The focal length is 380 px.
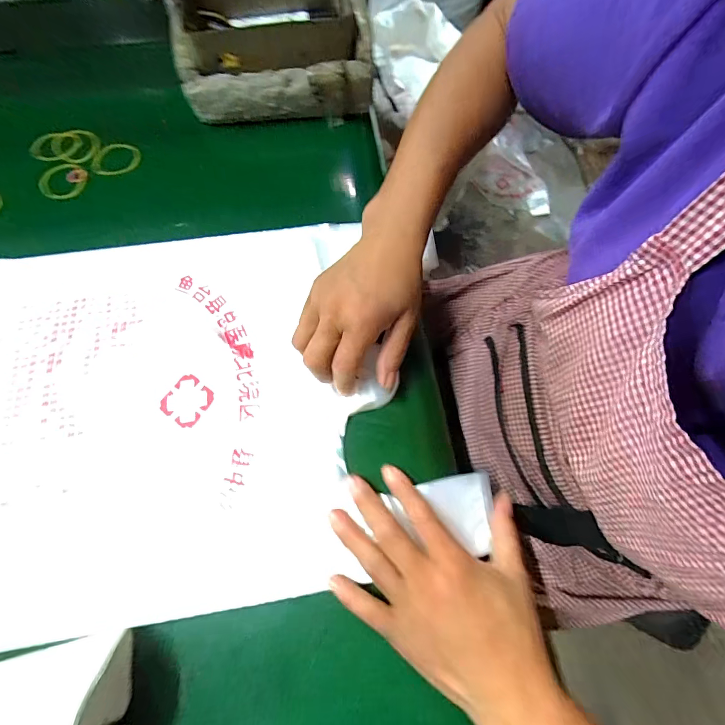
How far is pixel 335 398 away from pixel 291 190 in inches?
13.00

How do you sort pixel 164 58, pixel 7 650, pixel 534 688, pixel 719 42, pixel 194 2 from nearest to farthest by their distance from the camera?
pixel 719 42 < pixel 534 688 < pixel 7 650 < pixel 194 2 < pixel 164 58

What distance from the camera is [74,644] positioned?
272 mm

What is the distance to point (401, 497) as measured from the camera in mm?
293

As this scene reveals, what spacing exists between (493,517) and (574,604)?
0.607 ft

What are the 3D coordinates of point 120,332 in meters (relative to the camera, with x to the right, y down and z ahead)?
(-0.210, -0.028, 0.333)

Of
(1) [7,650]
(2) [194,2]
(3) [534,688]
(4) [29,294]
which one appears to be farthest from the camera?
(2) [194,2]

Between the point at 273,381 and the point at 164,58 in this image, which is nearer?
the point at 273,381

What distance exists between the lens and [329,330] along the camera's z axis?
10.92 inches

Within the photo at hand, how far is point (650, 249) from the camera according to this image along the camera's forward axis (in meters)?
0.19

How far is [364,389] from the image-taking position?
31.9cm

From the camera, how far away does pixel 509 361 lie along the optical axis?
1.218 feet

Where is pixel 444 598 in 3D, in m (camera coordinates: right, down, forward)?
(0.051, 0.146, 0.254)

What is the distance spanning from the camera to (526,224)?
1146 millimetres

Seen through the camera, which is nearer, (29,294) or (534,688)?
(534,688)

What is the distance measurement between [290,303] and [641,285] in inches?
10.14

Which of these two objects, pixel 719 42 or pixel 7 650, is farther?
pixel 7 650

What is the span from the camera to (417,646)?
25.7 cm

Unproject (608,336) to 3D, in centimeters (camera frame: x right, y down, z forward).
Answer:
(14.5, -1.7, 22.6)

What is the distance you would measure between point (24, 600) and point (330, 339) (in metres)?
0.28

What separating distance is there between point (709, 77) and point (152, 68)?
585 millimetres

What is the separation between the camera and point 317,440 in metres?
0.31

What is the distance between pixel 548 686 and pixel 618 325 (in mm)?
211
